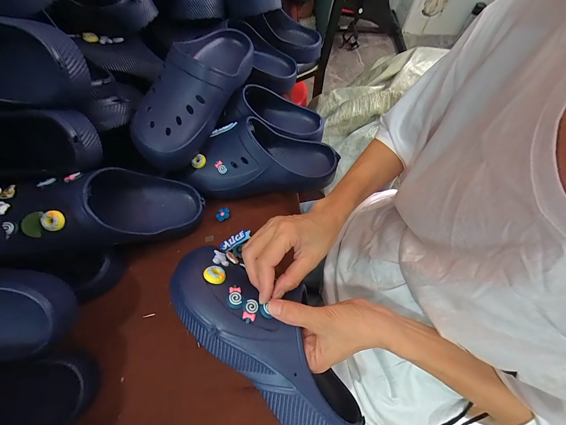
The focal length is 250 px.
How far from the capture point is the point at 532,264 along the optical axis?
171 millimetres

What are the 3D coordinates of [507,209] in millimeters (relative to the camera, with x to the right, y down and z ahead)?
(166, -2, 187)

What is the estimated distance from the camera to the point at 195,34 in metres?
0.497

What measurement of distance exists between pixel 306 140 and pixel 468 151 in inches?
10.75

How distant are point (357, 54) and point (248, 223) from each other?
5.854 feet

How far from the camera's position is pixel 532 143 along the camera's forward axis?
0.171 metres

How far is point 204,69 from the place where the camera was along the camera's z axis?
1.174 ft

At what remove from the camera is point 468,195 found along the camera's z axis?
22.7 centimetres

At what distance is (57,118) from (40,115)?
19 mm

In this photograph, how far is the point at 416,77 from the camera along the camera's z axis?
88.1 centimetres

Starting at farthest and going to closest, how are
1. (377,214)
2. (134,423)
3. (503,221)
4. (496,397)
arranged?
(377,214) → (134,423) → (496,397) → (503,221)

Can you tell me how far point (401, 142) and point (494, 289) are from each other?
249mm

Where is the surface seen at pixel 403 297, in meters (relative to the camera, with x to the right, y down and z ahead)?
(0.169, 0.120, 0.354)

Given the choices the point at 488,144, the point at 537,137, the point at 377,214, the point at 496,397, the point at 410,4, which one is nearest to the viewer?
the point at 537,137

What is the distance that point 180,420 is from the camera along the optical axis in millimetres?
318

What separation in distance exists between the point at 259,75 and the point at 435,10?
6.286ft

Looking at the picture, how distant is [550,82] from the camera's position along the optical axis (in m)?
0.176

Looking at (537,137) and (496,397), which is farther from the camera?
(496,397)

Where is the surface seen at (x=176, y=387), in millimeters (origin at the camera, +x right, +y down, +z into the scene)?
(-141, 232, 335)

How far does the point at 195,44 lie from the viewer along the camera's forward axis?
42.9cm

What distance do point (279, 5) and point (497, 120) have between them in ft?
1.584

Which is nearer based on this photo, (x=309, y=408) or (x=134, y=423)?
(x=309, y=408)

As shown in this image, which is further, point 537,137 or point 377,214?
point 377,214
